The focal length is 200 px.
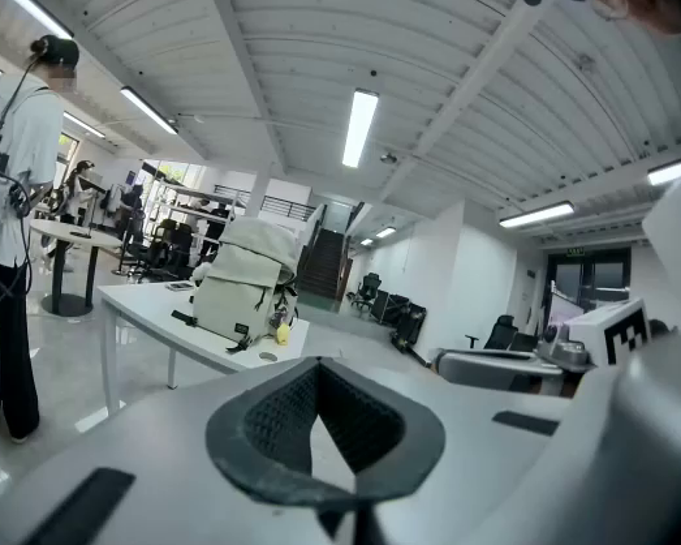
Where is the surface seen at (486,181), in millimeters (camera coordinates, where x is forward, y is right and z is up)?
(2462, 2201, 1306)

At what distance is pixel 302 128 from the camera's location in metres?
2.178

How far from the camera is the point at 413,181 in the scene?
311.2 centimetres

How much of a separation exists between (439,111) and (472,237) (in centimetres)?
228.0

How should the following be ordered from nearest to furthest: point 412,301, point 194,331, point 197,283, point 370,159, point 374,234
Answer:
point 194,331, point 197,283, point 370,159, point 412,301, point 374,234

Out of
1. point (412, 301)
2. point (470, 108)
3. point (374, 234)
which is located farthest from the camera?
point (374, 234)

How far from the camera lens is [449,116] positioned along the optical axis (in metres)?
1.462

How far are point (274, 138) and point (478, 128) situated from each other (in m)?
2.715

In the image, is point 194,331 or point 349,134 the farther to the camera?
point 349,134

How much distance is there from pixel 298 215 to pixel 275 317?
4.207m

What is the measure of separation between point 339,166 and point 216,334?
3.424 metres

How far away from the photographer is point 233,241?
0.612m

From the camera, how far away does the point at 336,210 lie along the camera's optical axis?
16.625 ft

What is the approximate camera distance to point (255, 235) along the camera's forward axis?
63.5cm

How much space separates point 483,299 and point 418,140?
9.306 feet

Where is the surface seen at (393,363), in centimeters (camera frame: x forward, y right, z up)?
(294.9, 85.5, -142.1)

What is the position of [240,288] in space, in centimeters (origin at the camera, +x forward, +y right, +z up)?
(57.9, -31.9, -5.5)

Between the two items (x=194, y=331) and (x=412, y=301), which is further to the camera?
(x=412, y=301)

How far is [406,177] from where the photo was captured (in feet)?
10.052

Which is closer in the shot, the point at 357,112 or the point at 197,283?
the point at 197,283

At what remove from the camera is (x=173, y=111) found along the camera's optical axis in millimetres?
1902

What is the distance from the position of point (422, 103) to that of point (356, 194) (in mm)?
2284

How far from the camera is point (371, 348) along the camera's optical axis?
334.3cm
